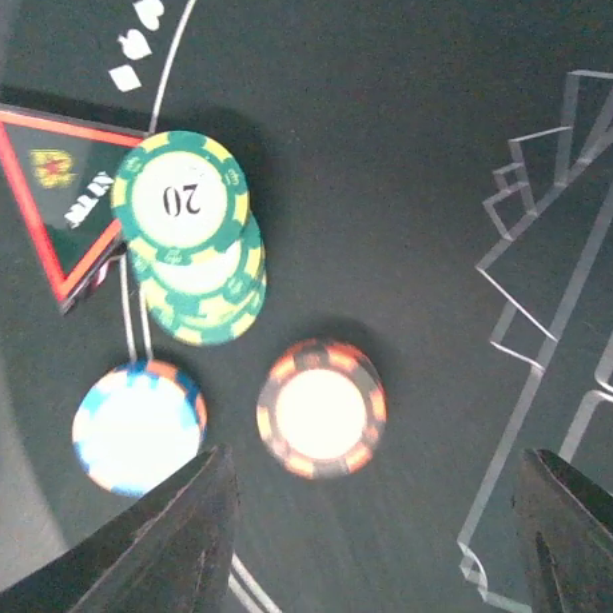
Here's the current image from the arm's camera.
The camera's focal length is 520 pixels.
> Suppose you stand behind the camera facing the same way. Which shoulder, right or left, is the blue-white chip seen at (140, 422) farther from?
right
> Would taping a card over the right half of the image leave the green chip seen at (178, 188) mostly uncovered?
yes
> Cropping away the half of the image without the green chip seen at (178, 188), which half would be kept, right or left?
left
